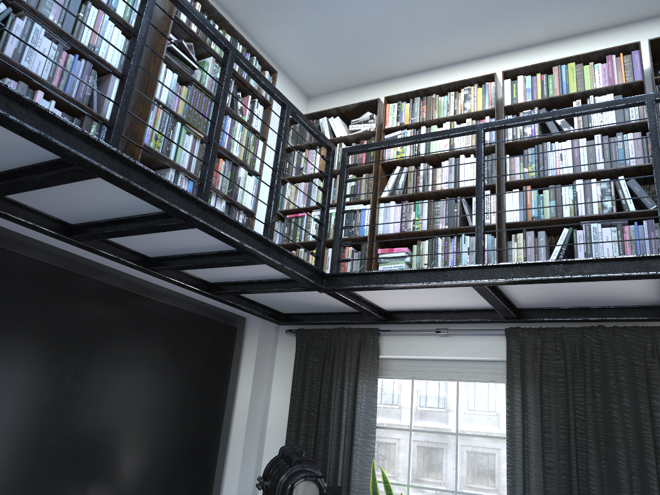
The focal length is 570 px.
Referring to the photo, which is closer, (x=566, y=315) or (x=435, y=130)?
(x=566, y=315)

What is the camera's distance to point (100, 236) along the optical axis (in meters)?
2.79

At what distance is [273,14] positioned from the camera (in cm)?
424

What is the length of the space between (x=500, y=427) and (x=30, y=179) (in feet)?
9.83

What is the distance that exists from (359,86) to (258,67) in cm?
119

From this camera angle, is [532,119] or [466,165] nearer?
[532,119]

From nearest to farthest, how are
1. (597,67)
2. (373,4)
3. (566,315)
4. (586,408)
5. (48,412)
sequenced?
(48,412) < (586,408) < (566,315) < (597,67) < (373,4)

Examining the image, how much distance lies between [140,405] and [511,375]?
7.29ft

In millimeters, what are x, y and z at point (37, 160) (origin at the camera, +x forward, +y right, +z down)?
(2169, -1110, -245)

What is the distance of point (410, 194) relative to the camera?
13.2ft

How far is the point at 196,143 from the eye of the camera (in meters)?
3.44

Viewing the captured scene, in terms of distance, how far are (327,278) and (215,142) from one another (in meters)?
1.14

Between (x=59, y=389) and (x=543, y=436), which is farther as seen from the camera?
(x=543, y=436)

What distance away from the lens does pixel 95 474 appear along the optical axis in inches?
121

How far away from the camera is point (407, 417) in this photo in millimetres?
3897

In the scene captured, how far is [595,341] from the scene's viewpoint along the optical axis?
3.29 m

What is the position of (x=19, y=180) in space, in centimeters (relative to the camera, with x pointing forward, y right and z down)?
(227, -124, -18)

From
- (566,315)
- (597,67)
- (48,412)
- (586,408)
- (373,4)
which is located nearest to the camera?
(48,412)

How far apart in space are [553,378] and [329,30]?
2.90m

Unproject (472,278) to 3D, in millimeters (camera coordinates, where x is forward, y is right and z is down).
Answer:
(2907, 723, 276)

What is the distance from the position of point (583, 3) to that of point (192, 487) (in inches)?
162

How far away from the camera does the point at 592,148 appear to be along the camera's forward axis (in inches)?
139

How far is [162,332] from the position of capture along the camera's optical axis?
11.7ft
